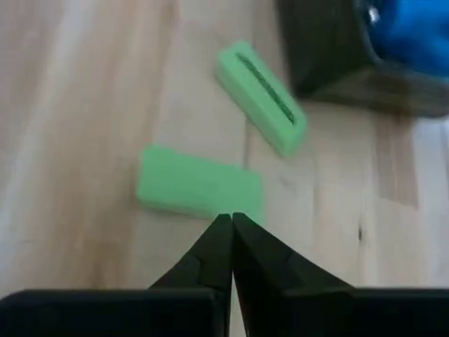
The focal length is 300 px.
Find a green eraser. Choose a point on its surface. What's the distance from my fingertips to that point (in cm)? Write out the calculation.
Where the fingertips would meet: pixel (234, 224), depth ≈ 11.0 cm
Green eraser: pixel (256, 90), depth ≈ 14.3 cm
Ahead = object depth − fingertip depth = 14.3 − 11.0 = 3.3 cm
Right of the fingertips ≈ 1.4 cm
Down from the fingertips ≈ -5.8 cm
Straight-line distance = √(ahead² + right² + down²) = √(3.3² + 1.4² + (-5.8)²) = 6.8 cm
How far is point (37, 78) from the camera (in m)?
0.112
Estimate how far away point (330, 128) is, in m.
0.175
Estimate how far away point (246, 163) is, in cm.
14.4
